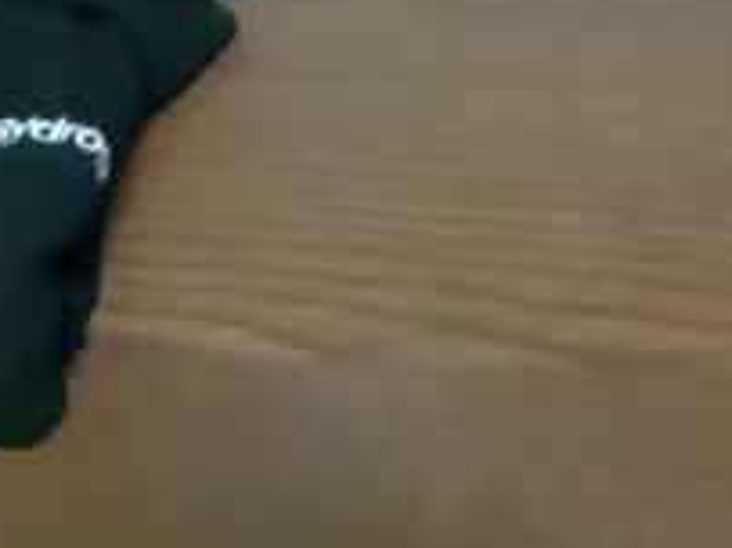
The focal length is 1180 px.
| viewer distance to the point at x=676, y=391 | 32 centimetres |
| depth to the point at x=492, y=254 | 37 centimetres |
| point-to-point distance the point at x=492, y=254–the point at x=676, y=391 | 8 centimetres |
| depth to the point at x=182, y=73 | 42 centimetres |
